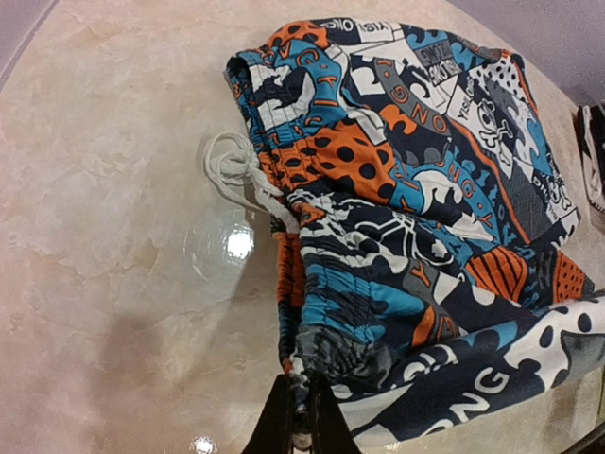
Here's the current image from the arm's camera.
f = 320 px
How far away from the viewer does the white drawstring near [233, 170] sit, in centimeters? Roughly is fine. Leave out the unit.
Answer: 23
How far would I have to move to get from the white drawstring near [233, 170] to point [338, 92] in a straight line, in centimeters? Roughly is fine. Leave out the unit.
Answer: 10
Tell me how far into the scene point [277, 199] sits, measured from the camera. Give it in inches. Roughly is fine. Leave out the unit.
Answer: 8
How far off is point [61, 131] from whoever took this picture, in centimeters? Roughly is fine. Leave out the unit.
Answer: 19
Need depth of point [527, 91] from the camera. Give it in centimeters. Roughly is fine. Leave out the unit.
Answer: 40
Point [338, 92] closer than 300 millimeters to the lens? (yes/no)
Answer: yes
